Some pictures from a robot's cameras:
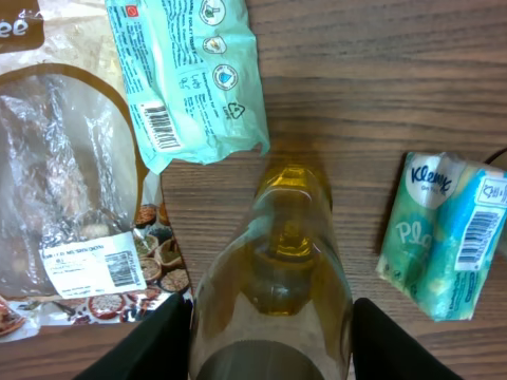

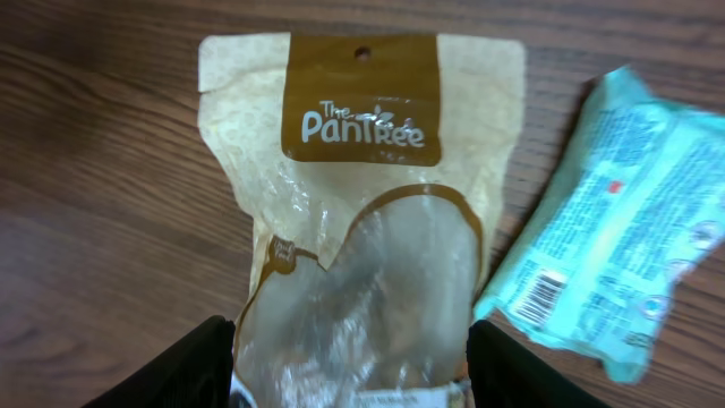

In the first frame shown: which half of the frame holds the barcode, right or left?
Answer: right
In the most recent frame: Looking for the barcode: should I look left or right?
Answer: right
